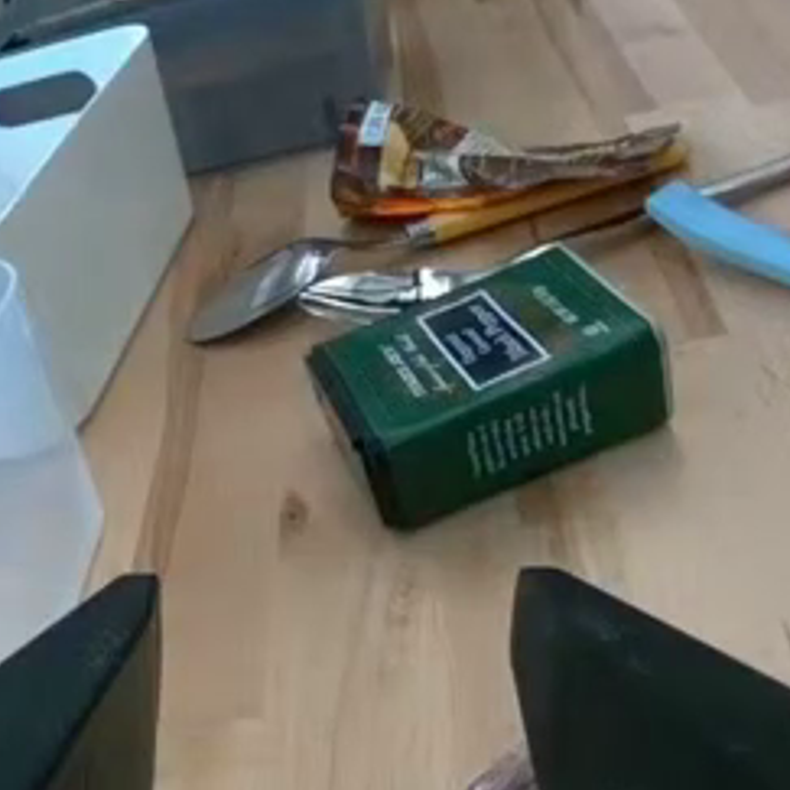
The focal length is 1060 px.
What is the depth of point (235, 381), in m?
0.362
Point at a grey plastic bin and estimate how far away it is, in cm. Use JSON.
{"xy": [268, 24], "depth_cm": 46.3}
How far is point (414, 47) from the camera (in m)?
0.554
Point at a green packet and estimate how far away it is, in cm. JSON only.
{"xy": [505, 381], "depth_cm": 26.5}
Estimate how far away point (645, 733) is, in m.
0.078
